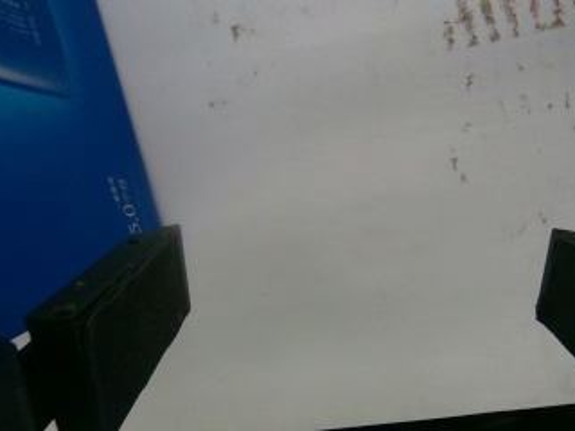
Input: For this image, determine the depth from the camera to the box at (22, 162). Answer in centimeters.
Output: About 16.3cm
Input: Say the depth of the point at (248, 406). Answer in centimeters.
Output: About 26.8cm
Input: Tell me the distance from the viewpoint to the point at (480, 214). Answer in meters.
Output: About 0.217m
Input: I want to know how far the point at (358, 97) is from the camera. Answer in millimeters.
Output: About 218mm
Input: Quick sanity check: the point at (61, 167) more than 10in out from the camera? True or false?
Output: False
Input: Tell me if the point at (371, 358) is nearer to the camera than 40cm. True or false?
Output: True
